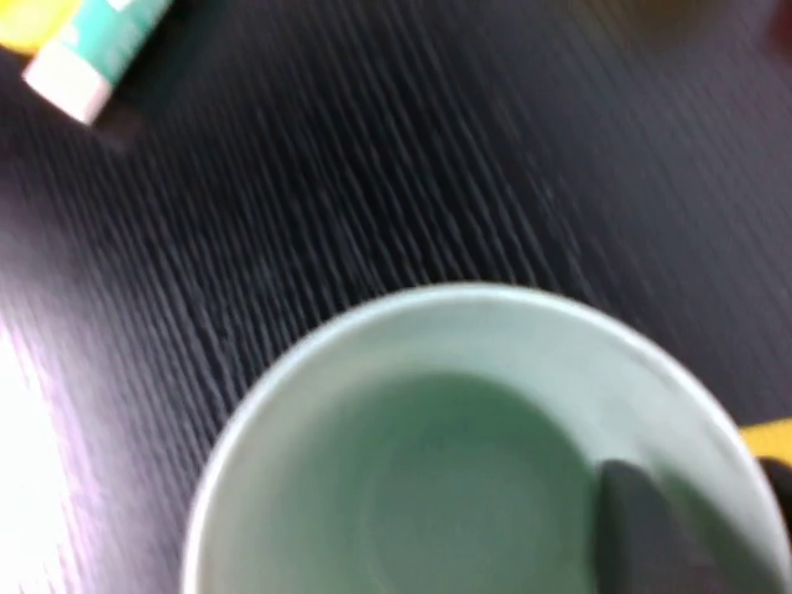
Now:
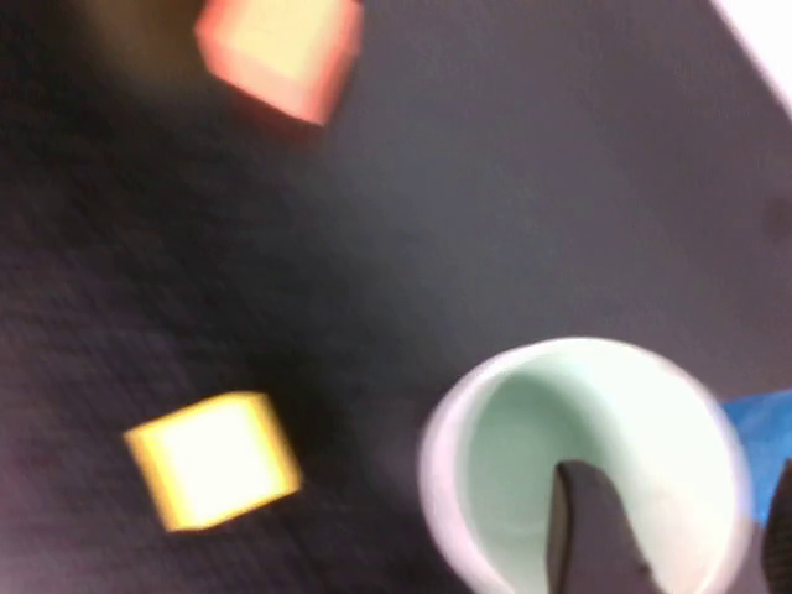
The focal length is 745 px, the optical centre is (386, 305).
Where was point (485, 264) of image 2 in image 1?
out of view
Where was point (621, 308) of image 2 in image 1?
out of view
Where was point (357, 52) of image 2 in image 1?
out of view
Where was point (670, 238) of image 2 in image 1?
out of view
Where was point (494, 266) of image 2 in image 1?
out of view
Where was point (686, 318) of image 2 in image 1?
out of view
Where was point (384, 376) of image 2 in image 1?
out of view
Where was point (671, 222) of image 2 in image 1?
out of view
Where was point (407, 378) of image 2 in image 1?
out of view
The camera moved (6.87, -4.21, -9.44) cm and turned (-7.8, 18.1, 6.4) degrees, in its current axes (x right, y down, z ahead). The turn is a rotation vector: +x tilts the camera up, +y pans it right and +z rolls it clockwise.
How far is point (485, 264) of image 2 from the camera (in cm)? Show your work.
Match in image 1: out of view, so can't triangulate
Depth by eye ≈ 32.7 cm
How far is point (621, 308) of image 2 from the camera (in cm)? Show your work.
Match in image 1: out of view, so can't triangulate
Depth by eye ≈ 33.1 cm
